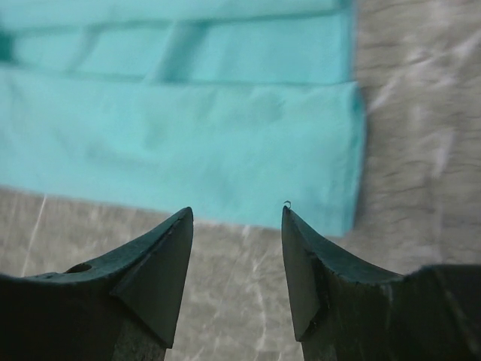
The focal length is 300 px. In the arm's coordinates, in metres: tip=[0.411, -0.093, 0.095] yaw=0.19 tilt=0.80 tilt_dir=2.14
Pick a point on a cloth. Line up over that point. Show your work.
Cloth: pixel (218, 107)
Going straight down, the gripper lands at: (277, 189)
Offset right in the picture ≈ -0.050 m
Offset up in the picture ≈ 0.062 m
Picture right, in the arm's axes = (cos(yaw), sin(yaw)) = (cos(0.19), sin(0.19)) = (0.982, 0.189)
Picture up, in the arm's axes = (-sin(yaw), cos(yaw)) = (-0.189, 0.982)
Move = offset right · picture right + offset up · picture up = -0.050 · (0.982, 0.189) + 0.062 · (-0.189, 0.982) = (-0.061, 0.051) m
New position = tip + move = (0.411, -0.093) + (-0.061, 0.051) = (0.350, -0.042) m
Length of the move = √((-0.061)² + 0.051²) = 0.080 m
Lined up before the move (within 0.02 m)? 0.080 ≥ 0.02, so no
